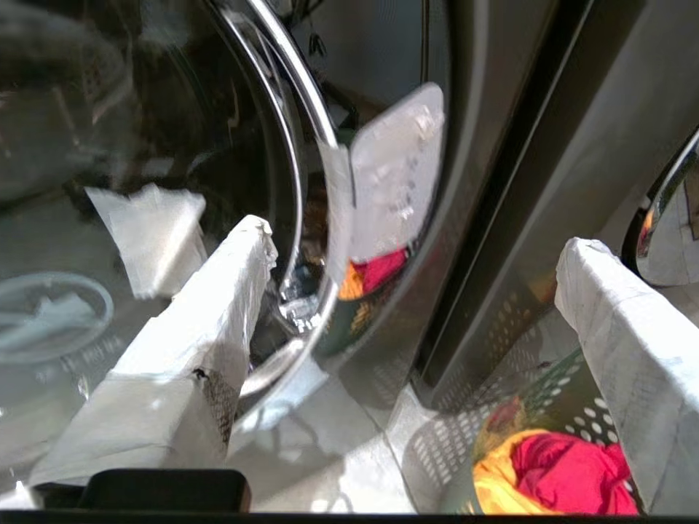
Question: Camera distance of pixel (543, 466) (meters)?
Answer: 0.558

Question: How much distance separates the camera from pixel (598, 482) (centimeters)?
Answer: 52.7

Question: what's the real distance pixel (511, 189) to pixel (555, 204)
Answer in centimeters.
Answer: 3.3

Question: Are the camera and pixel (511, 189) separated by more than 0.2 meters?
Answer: yes

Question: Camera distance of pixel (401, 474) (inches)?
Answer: 26.6

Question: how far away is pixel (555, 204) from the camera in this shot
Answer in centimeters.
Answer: 31.2

